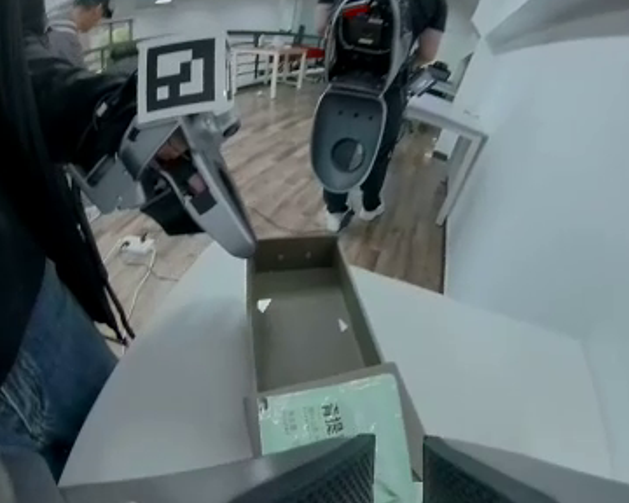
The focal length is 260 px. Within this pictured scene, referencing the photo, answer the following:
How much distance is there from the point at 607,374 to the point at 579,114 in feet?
2.349

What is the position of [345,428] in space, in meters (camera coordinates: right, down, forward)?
(0.014, 0.117, 0.151)

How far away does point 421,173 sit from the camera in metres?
2.604

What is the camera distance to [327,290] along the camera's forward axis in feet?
1.074

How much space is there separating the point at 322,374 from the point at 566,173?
0.753 meters

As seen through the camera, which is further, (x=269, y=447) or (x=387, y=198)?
(x=387, y=198)

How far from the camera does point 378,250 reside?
162.1 cm

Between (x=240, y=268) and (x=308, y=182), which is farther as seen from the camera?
(x=308, y=182)

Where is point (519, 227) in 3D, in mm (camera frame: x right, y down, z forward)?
(623, -103, 665)

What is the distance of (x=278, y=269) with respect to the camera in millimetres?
346

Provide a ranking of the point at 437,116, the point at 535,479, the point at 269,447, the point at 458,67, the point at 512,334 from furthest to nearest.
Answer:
the point at 458,67 → the point at 437,116 → the point at 512,334 → the point at 269,447 → the point at 535,479

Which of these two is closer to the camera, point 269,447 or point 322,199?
point 269,447

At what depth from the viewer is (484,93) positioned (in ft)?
6.407

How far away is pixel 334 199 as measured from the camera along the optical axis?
1.702 metres

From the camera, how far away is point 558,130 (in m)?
0.578

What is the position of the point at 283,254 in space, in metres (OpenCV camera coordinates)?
(-0.037, 0.003, 0.334)

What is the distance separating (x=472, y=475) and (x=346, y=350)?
0.209m

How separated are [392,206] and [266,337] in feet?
6.324

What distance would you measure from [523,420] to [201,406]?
1.144 ft

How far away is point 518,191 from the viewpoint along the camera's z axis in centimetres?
76.0

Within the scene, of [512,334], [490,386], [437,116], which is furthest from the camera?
[437,116]

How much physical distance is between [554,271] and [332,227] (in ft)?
4.480

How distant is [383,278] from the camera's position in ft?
1.173
